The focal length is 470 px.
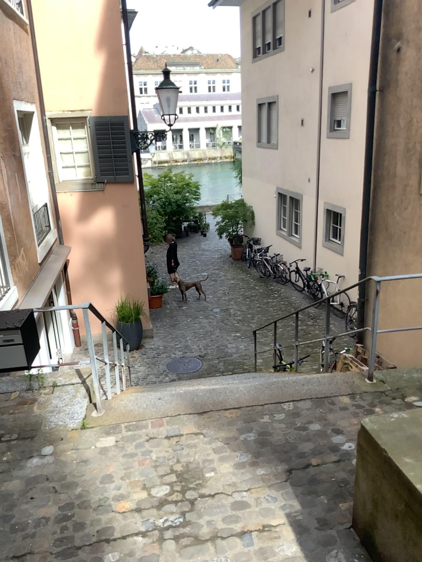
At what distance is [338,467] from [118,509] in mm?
1338

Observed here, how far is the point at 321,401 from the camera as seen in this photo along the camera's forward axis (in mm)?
3602

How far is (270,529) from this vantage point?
2.47 meters

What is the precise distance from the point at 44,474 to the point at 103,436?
1.52ft

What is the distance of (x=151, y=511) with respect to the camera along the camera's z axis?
8.61ft

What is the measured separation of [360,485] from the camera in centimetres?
227

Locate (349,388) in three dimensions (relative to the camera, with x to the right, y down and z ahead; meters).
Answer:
(1.12, 0.91, 3.74)

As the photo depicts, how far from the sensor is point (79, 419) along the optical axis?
138 inches

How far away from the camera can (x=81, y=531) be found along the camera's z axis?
2.51m

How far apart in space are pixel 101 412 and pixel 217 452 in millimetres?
1024

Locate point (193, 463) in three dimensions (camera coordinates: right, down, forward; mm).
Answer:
(-107, 1210, 2988)

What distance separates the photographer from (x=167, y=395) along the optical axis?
12.4ft

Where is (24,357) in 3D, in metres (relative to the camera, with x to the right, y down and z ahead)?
(-1.23, 0.55, 3.08)

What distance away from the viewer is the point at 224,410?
11.7 ft

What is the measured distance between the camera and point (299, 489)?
8.94ft
